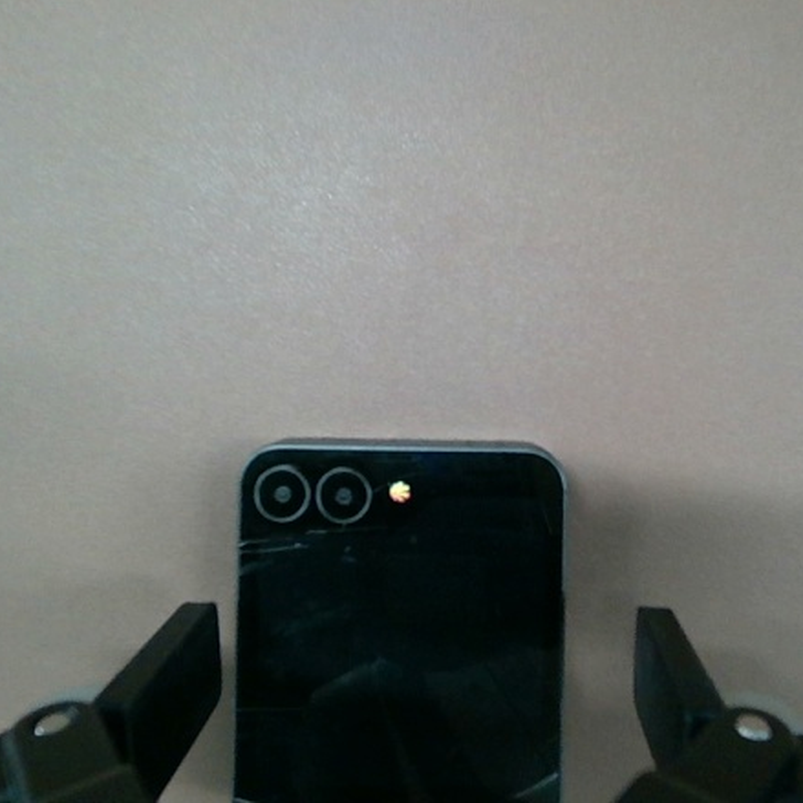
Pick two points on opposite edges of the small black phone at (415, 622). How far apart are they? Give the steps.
True size ≈ 7.0 cm
Edges: (238, 621), (562, 624)
Apparent size = √((562 - 238)² + (624 - 621)²) = 324 px
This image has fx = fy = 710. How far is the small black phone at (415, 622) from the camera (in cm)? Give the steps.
Distance from the camera = focal length × true size / apparent size = 710 × 7.0 / 324 = 15.3 cm
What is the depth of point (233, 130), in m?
0.17
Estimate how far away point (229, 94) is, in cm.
17.2
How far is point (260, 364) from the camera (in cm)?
17.1
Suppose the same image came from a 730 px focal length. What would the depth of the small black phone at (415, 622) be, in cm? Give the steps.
Distance from the camera = focal length × true size / apparent size = 730 × 7.0 / 324 = 15.8 cm
